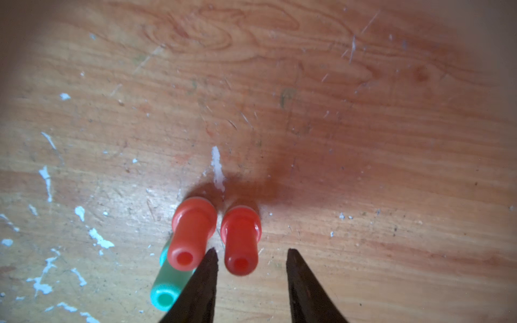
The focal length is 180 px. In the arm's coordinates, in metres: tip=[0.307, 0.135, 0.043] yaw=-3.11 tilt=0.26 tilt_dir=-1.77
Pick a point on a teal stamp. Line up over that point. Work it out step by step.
Teal stamp: at (164, 285)
Where the gripper would land: (254, 260)
Gap right in the image ≈ -0.046 m
Gap up in the image ≈ -0.011 m
Image right, in the arm's axes = (cos(yaw), sin(yaw)) = (cos(-3.11), sin(-3.11)) = (-1.000, -0.032)
Image up, in the arm's axes = (-sin(yaw), cos(yaw)) = (0.032, -1.000)
Move = gap right * image right + gap up * image up = -0.046 * (-1.000, -0.032) + (-0.011) * (0.032, -1.000) = (0.046, 0.012) m
New position = tip + move = (0.307, 0.135) + (0.046, 0.012) = (0.353, 0.147) m
Distance to move = sqrt(0.046^2 + 0.012^2) = 0.048 m
Lined up before the move (within 0.02 m)? 0.048 >= 0.02, so no
